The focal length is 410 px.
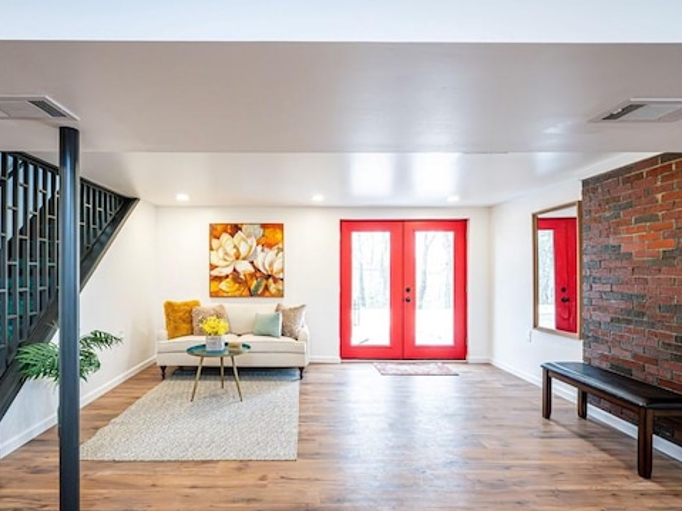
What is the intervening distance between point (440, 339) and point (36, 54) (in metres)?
6.11

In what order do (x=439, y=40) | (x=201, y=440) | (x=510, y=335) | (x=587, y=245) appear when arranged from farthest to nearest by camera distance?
(x=510, y=335)
(x=587, y=245)
(x=201, y=440)
(x=439, y=40)

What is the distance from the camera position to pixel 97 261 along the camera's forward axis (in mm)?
4168

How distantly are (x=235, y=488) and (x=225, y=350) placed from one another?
1.91 m

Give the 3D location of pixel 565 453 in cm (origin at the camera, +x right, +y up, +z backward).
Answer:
(166, -148, -325)

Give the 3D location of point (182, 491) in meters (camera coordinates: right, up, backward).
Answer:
(-0.98, -1.46, -2.44)

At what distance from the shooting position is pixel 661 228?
3.42m

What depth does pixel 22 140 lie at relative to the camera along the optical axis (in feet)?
6.80

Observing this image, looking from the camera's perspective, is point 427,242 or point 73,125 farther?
point 427,242

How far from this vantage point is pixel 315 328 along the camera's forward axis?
620 cm

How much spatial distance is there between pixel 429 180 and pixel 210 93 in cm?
319

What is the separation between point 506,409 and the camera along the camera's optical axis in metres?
4.24

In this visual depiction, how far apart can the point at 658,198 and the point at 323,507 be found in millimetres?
3338

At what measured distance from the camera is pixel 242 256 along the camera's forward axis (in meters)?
6.12

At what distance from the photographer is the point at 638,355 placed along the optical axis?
3588mm

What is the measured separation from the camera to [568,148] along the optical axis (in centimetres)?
260

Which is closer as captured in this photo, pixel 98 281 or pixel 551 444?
pixel 551 444

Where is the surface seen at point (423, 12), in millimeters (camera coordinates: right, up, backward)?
(237, 718, -1270)

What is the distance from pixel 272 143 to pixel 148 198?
12.4 feet

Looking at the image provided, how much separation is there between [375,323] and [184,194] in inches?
132

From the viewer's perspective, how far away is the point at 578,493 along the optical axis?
2676 millimetres

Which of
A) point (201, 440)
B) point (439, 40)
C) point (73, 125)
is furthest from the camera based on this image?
point (201, 440)

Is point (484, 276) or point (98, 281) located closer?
point (98, 281)
